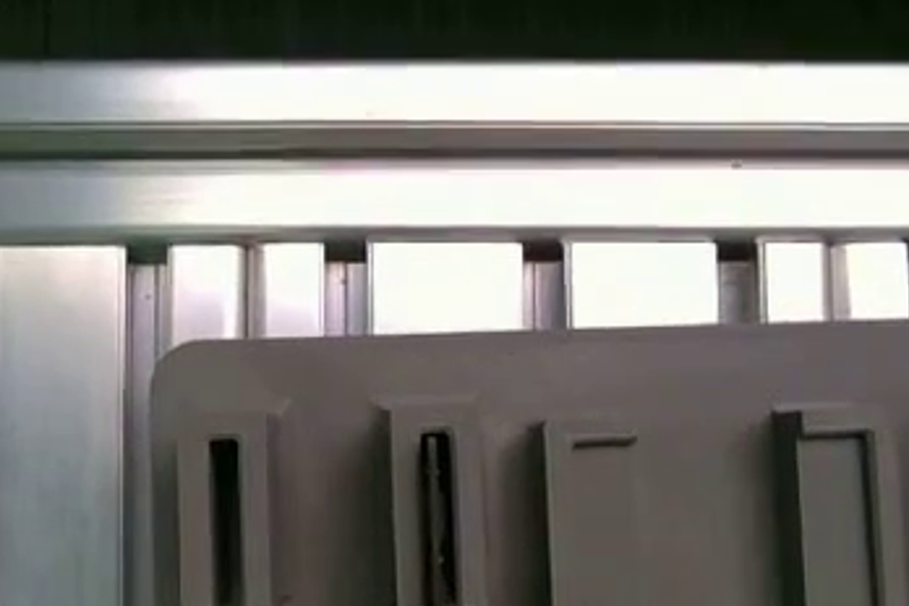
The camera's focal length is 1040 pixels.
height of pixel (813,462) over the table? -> Its height is 0.6 in.
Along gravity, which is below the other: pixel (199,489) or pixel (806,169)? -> It's pixel (806,169).
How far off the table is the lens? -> It's 8.1 in up.
